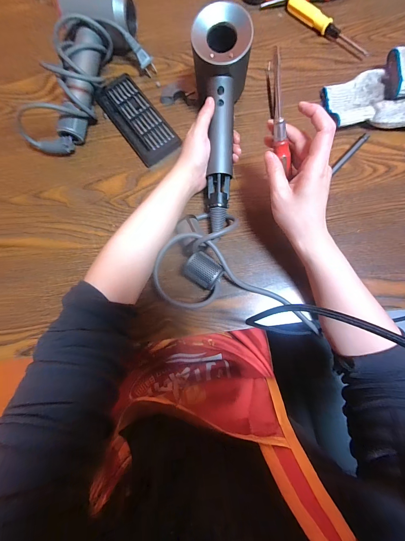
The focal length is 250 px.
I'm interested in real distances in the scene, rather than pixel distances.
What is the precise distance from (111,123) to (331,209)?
0.368 m

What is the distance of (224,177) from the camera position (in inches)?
13.60

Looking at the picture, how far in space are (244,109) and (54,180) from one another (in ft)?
1.050

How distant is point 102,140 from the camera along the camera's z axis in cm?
40.8

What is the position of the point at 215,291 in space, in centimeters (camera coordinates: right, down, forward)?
(1.8, 2.8, 34.1)

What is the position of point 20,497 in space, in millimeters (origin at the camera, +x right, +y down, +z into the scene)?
(-131, 164, 184)

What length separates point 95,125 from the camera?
412mm

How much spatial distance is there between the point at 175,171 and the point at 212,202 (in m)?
0.063

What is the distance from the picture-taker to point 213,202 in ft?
1.145

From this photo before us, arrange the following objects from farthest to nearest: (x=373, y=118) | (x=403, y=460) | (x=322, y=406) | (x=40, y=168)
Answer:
(x=322, y=406)
(x=40, y=168)
(x=373, y=118)
(x=403, y=460)

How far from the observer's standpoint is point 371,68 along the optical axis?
0.392 meters

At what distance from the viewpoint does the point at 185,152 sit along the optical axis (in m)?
0.328

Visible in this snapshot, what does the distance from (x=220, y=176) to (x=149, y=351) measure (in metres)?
0.320

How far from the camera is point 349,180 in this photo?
14.60 inches

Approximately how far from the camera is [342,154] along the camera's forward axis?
1.240 ft

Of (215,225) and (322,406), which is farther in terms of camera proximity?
(322,406)

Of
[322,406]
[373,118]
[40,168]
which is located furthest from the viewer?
[322,406]

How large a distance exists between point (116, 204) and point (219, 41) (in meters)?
0.249

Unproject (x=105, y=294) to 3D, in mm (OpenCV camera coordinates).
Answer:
(-95, 23, 249)

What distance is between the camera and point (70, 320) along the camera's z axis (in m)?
0.231

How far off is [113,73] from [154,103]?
0.288 ft

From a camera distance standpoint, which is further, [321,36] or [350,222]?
[321,36]

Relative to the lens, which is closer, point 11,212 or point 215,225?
point 215,225
